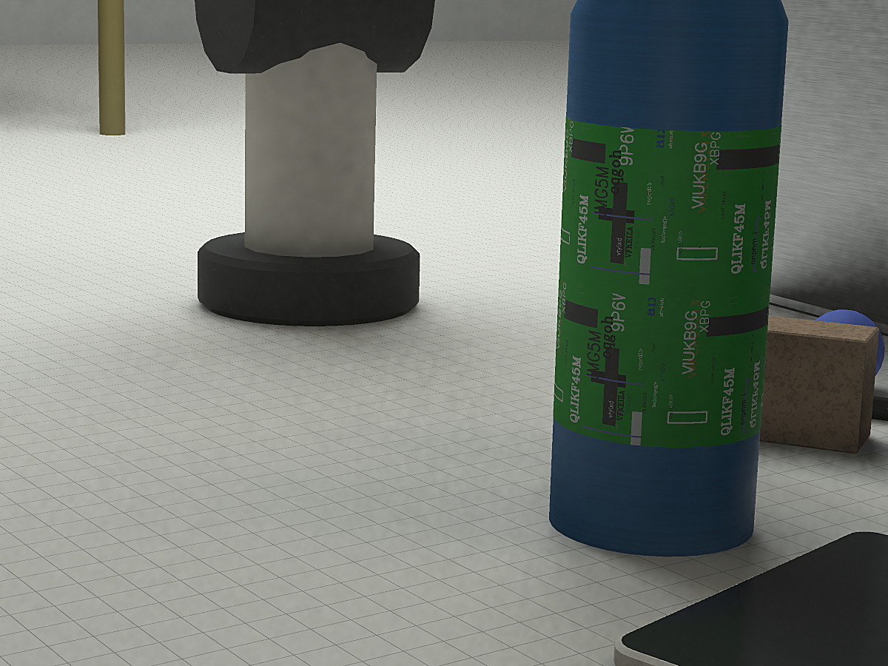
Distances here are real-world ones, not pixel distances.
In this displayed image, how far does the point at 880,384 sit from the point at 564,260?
1.027ft

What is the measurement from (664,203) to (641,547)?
122 millimetres

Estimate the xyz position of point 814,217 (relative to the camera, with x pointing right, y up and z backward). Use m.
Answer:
(0.210, 0.065, -0.995)

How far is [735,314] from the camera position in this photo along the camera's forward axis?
0.61 m

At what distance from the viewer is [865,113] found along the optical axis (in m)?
0.92

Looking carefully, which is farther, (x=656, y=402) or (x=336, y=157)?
(x=336, y=157)

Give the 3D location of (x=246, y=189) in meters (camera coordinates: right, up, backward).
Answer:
(-0.114, 0.083, -1.008)

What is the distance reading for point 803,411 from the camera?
2.487 feet

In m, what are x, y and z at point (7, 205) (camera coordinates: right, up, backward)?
(-0.345, 0.101, -1.384)

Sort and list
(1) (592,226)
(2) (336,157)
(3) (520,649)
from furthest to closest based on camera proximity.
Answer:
(2) (336,157)
(1) (592,226)
(3) (520,649)

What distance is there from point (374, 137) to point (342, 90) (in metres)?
0.04

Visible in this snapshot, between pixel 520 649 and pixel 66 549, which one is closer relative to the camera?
pixel 520 649

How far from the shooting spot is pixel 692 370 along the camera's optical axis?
604 millimetres

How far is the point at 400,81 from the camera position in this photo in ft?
9.13

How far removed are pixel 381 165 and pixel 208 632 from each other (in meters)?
1.20

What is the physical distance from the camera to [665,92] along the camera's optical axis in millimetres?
584

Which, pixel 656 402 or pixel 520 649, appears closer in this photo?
pixel 520 649

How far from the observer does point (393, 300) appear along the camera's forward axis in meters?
0.99

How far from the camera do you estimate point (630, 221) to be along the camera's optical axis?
596mm

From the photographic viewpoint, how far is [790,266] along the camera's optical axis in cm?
103.7

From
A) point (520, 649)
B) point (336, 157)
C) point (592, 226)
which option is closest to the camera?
point (520, 649)

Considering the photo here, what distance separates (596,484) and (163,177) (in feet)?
3.35

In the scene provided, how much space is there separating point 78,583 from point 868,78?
0.52 metres
